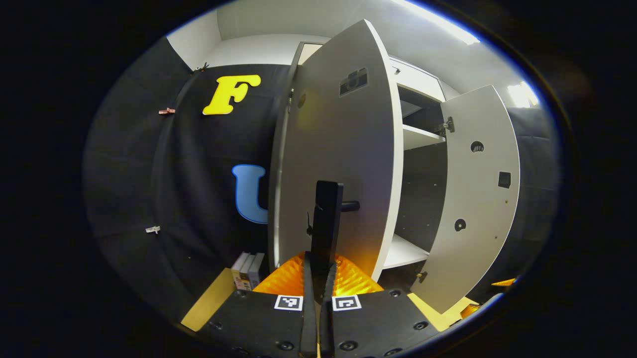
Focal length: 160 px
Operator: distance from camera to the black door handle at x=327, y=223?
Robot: ~11.0 cm.
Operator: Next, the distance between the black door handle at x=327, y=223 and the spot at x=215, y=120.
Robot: ~58.7 cm.
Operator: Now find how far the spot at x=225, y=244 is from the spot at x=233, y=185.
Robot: ~26.0 cm.
